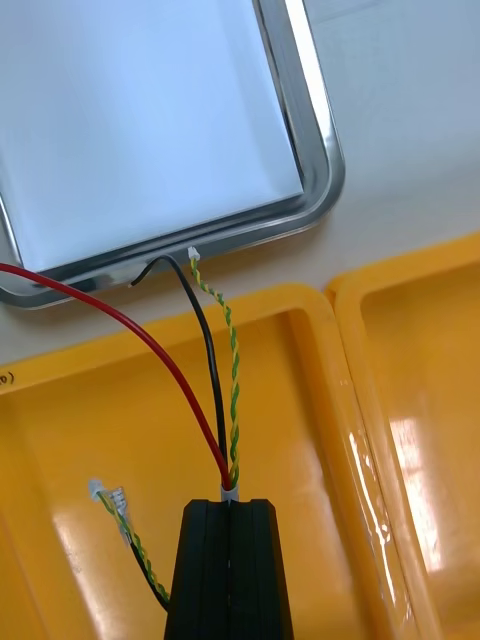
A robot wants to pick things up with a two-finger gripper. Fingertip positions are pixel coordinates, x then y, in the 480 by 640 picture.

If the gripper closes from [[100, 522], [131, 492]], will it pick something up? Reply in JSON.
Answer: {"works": true}

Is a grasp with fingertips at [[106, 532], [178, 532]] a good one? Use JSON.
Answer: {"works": false, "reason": "misses"}

